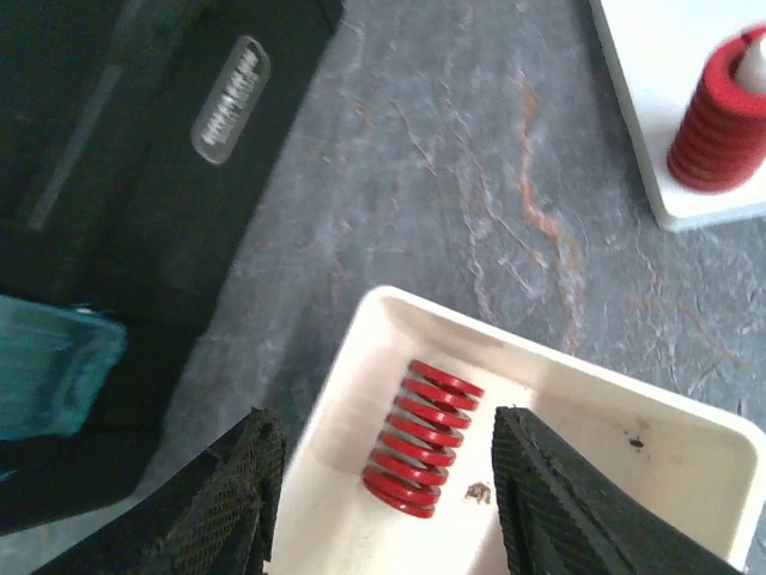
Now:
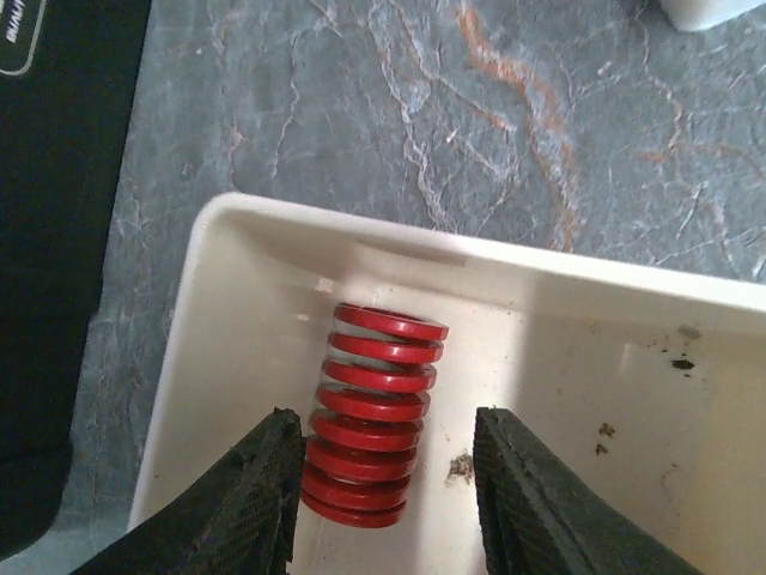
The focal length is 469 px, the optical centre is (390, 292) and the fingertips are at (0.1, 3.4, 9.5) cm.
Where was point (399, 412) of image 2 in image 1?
[443, 439]
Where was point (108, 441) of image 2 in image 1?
[194, 432]
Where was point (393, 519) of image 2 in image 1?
[430, 513]
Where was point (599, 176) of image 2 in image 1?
[598, 308]
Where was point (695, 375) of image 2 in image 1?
[643, 452]
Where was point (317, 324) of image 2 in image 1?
[396, 370]
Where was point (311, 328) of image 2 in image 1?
[390, 374]
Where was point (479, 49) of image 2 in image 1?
[530, 208]
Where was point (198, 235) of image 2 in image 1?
[363, 309]
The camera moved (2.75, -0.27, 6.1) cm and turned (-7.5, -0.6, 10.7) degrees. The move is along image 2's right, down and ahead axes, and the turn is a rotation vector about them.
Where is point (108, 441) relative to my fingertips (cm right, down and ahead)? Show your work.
Match in image 1: (194, 432)
Lens distortion: small
With the camera's turn undone = (194, 432) rotated by (7.5, 0.6, -10.7) degrees = (229, 399)
Disparity in x = 229 − 108 = 121 px
Pixels from centre = 229 − 390 = -161 px
Depth = (focal length × move right − pixels from centre × move ahead) / disparity = (469 × 2.75 − (-161) × 6.1) / 121 = (1289.75 − (-982.1)) / 121 = 2271.85 / 121 = 18.8 cm
Right of the camera ≈ -11.5 cm
Down from the camera ≈ 6.0 cm
From the fingertips = (right, down, depth) − fingertips = (-11.5, 6.0, 18.8) − (0.1, 3.4, 9.5) = (-11.6, 2.6, 9.3) cm
Between the fingers? no
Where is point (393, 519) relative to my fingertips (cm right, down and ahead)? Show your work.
Match in image 1: (430, 513)
Lens distortion: small
With the camera's turn undone = (430, 513) rotated by (7.5, 0.6, -10.7) degrees = (466, 432)
Disparity in y = 432 − 519 = -87 px
Pixels from centre = 432 − 292 = 140 px
Depth = (focal length × move down − pixels from centre × move ahead) / disparity = (469 × (-0.27) − 140 × 6.1) / (-87) = (-126.63 − 854) / (-87) = -980.63 / (-87) = 11.3 cm
Right of the camera = (x − centre x) × depth / focal length = (393 − 390) × 11.3 / 469 = 0.1 cm
Down from the camera = (y − centre y) × depth / focal length = (519 − 292) × 11.3 / 469 = 5.5 cm
From the fingertips = (right, down, depth) − fingertips = (0.1, 5.5, 11.3) − (0.1, 3.4, 9.5) = (0.0, 2.1, 1.8) cm
Between the fingers? no
